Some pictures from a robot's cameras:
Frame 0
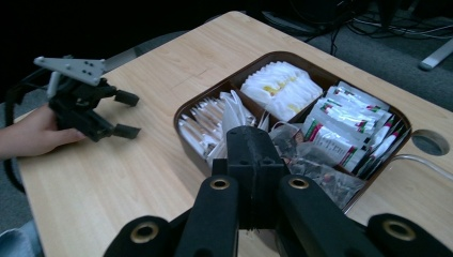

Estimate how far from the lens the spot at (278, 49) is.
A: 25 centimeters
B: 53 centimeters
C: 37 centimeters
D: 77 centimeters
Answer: B
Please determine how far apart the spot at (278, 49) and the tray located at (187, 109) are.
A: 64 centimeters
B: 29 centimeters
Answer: B
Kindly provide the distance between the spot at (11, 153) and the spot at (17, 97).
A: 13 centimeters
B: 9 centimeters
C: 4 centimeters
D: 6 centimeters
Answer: B
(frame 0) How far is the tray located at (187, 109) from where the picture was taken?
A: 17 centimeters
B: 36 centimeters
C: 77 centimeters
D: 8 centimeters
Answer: B
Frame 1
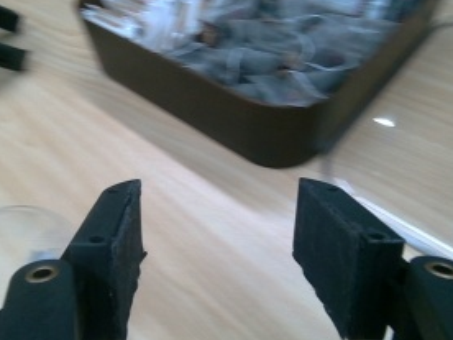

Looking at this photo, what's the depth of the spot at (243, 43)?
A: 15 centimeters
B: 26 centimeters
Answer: B
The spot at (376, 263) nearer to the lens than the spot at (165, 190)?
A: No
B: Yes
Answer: B
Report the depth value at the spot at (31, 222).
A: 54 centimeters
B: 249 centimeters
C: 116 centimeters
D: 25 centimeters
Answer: D
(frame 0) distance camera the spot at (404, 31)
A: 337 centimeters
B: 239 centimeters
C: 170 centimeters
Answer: C
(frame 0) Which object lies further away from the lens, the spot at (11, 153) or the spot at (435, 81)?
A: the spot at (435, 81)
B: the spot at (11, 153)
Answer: A
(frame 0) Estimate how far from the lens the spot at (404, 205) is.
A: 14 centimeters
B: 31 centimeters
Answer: B
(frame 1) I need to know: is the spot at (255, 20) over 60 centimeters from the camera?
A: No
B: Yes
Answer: A
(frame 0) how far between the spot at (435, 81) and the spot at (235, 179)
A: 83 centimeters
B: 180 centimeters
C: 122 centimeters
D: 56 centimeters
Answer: B
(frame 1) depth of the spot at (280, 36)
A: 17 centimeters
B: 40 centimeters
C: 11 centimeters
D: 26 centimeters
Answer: D
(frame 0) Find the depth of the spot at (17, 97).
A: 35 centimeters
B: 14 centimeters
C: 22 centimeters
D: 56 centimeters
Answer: A
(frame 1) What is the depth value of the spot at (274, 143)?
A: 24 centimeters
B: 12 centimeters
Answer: A
